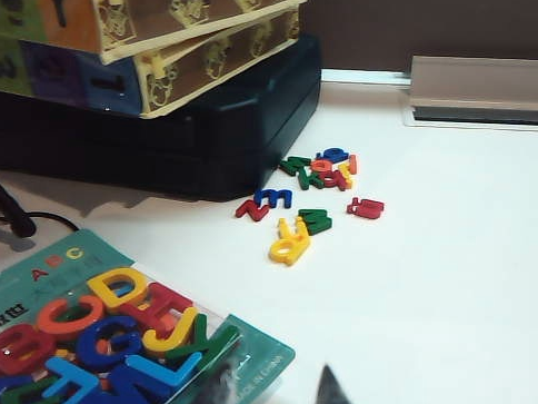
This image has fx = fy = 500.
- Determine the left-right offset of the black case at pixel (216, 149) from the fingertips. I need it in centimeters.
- Something like 8.3 cm to the left.
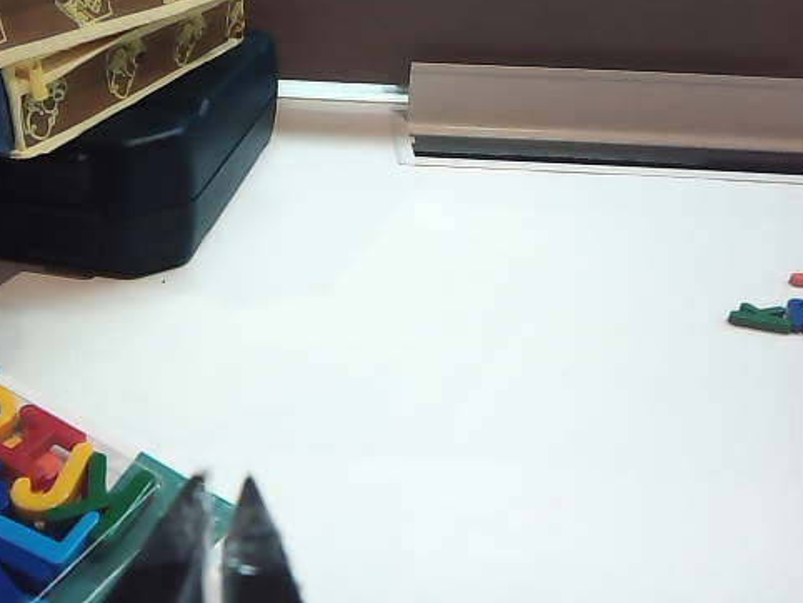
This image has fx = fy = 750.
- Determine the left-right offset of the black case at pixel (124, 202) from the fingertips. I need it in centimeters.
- Something like 8.9 cm to the left.
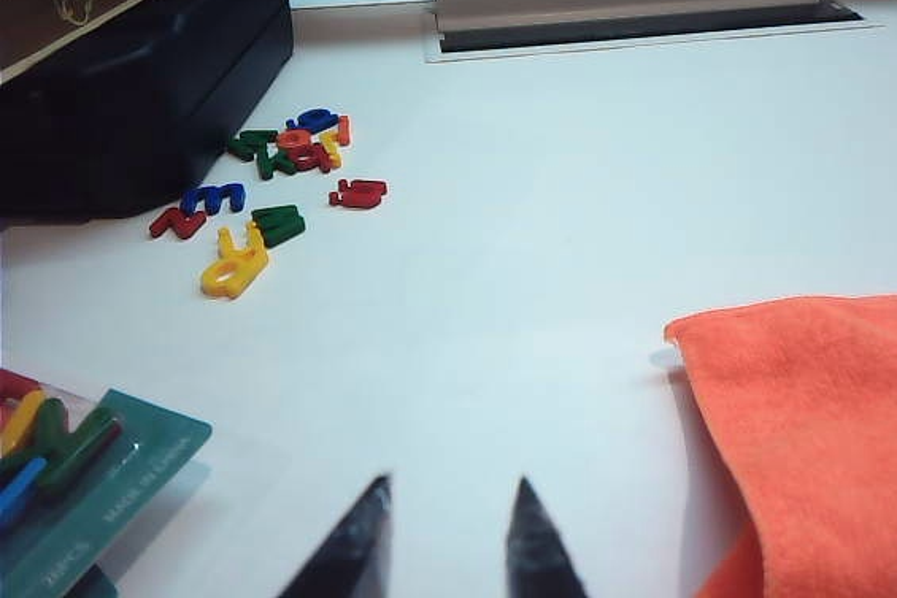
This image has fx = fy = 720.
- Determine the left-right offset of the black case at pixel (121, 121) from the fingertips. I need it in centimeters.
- Something like 20.1 cm to the left.
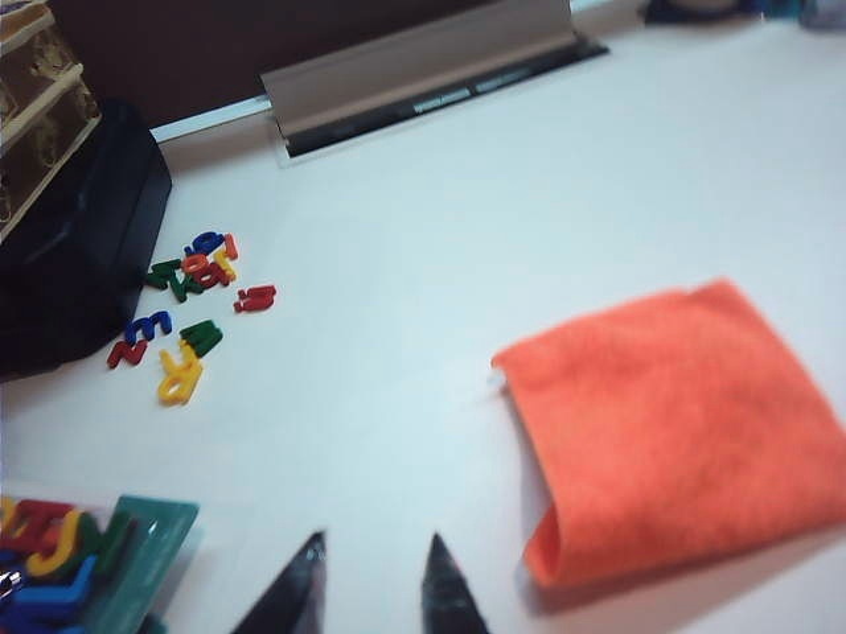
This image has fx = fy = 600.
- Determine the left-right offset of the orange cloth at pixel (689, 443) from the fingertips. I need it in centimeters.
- Something like 12.1 cm to the right.
